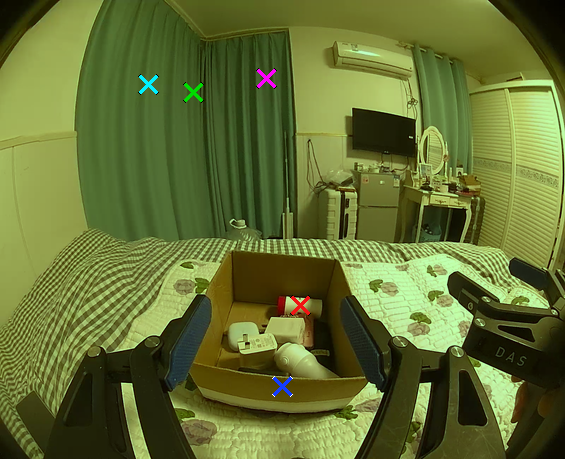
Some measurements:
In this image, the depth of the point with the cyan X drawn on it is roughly 96.3 cm.
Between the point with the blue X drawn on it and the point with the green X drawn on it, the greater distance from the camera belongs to the point with the green X drawn on it.
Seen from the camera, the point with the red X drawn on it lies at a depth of 34.6 cm.
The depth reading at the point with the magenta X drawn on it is 178.0 cm.
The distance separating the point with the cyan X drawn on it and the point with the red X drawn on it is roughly 154.5 cm.
